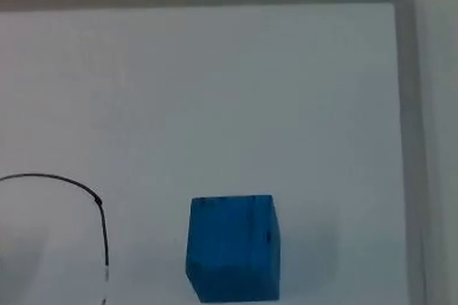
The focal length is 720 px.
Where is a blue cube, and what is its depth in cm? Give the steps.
Location: (234, 237)
Endpoints: (233, 196), (233, 302)
Apparent size = 302 - 196 = 106 px
Actual size ≈ 6.6 cm
Distance from the camera = focal length × actual size / apparent size = 720 × 6.6 / 106 = 44.8 cm
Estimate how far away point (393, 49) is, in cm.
54.3
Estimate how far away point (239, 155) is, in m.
0.503
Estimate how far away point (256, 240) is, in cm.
40.8
